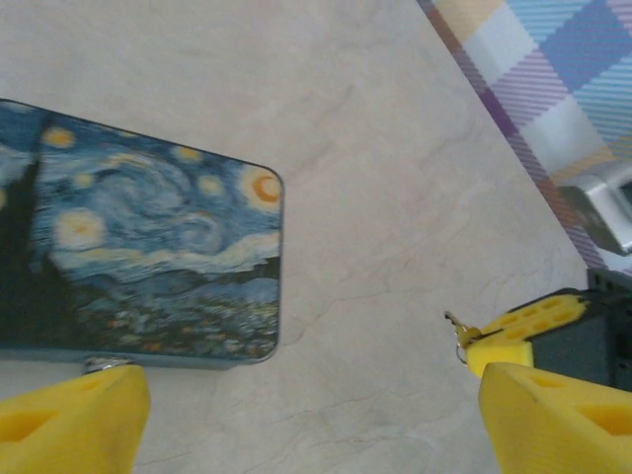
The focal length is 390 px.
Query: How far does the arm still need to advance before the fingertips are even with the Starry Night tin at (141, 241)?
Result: 12.1cm.
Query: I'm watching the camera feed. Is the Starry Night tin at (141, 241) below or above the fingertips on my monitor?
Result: Above.
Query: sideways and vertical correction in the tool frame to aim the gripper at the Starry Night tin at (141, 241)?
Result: Left by 9.2cm and down by 2.2cm.
